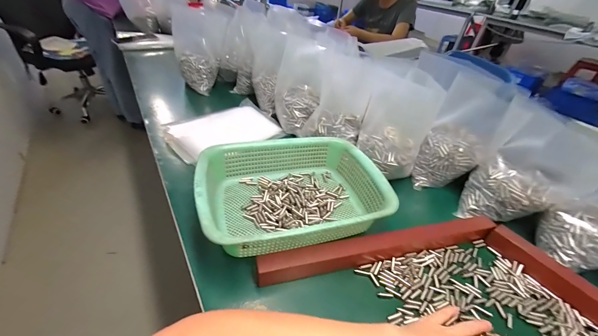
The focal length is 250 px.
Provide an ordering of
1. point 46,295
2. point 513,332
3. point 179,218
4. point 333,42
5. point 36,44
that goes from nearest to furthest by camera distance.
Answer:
point 513,332 → point 179,218 → point 333,42 → point 46,295 → point 36,44

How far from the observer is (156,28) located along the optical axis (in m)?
1.178

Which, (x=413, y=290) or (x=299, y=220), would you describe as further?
(x=299, y=220)

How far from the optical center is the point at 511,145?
0.446m

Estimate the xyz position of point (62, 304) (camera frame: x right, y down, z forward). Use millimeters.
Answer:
(-1196, 691, 1281)

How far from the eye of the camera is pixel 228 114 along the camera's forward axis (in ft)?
2.199

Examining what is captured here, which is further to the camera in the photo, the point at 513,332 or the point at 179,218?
the point at 179,218

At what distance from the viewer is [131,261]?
4.793 ft

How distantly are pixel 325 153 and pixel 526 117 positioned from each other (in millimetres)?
344

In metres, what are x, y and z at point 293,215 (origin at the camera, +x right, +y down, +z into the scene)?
(-0.010, 0.081, 0.431)

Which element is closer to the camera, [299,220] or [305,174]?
[299,220]

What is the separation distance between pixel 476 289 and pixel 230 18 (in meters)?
0.879

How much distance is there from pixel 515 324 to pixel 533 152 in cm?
27.4

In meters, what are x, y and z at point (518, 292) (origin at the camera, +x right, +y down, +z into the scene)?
(0.319, 0.181, 0.369)

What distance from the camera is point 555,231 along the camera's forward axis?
40.4 centimetres

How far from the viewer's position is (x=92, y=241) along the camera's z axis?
4.433 ft

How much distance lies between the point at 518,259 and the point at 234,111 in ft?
2.159

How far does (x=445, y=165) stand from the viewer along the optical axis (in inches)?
19.93

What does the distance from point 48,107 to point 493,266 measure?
267.5 cm

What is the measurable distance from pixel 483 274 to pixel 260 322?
354 millimetres

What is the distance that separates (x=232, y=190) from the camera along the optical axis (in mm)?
463

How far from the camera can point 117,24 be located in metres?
1.295

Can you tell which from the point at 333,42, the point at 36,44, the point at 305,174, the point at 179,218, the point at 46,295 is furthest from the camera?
the point at 36,44
